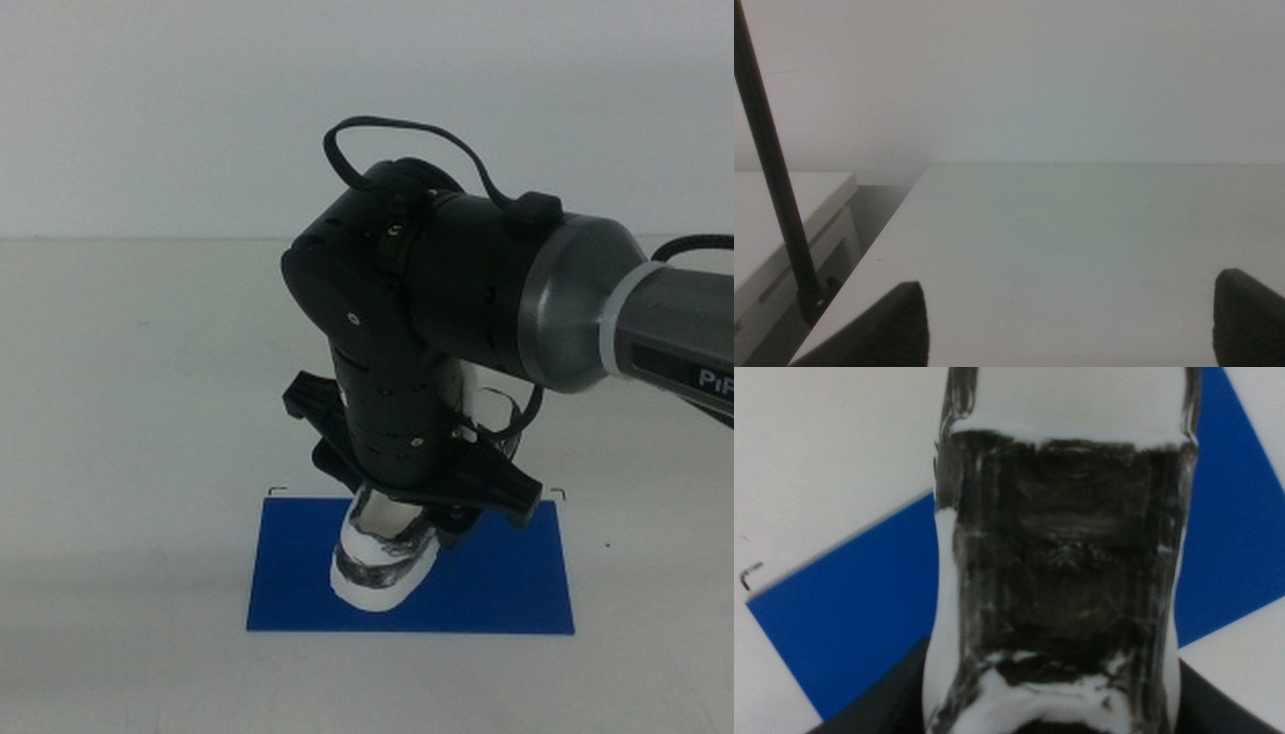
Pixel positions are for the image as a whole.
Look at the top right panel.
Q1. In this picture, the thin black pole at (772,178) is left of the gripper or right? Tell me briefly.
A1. I'm going with left.

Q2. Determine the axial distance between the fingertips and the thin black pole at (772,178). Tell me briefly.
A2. 0.290 meters forward.

